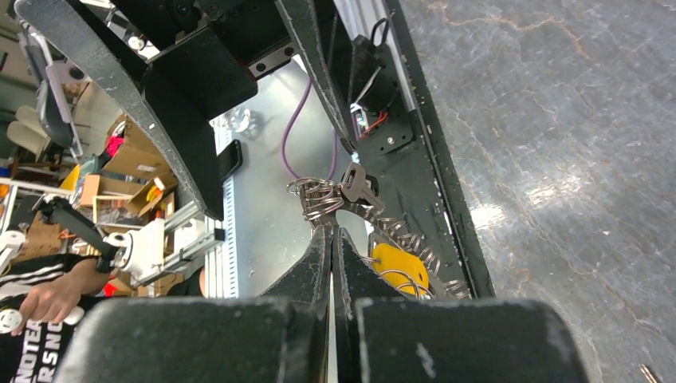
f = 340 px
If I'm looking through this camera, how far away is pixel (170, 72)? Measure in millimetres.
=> Around 189mm.
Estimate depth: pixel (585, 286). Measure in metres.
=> Estimated at 0.35m.
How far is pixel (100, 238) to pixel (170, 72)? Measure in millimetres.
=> Around 861mm, point to point.
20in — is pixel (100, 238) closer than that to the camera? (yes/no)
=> No.
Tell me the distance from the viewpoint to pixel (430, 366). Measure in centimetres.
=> 3cm from the camera.
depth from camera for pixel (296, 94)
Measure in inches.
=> I'd estimate 29in.
